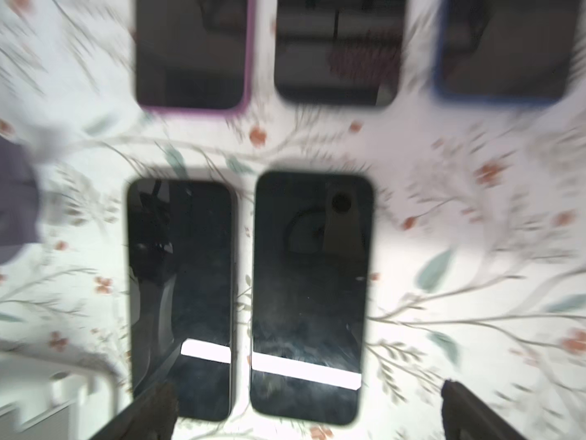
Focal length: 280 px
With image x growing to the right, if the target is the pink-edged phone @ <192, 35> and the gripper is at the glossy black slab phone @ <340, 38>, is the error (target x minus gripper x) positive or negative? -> Negative.
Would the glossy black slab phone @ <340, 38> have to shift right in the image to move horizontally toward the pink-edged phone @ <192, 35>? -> No.
